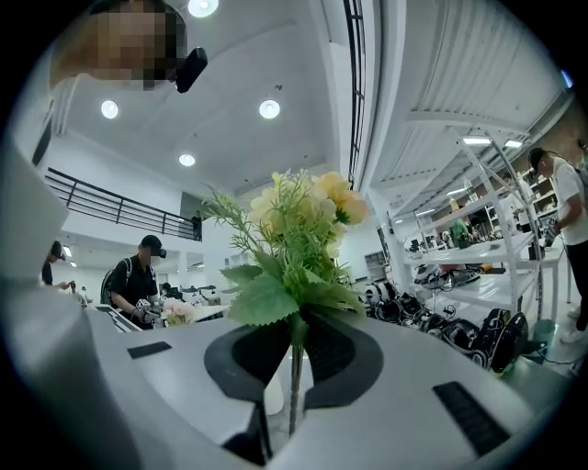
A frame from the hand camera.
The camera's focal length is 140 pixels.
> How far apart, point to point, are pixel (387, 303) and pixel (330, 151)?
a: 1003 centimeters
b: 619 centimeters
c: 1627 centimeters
b
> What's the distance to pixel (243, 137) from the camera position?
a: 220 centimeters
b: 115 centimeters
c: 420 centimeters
c
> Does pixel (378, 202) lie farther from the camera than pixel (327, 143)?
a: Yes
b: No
b
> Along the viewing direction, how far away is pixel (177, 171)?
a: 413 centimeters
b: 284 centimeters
a
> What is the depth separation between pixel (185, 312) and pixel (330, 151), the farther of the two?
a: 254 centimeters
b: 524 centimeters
b
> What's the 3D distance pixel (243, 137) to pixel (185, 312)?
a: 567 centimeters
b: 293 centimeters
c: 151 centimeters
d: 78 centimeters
a
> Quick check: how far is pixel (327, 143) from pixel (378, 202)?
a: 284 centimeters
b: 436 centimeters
b
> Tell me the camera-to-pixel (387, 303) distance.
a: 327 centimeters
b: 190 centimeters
b
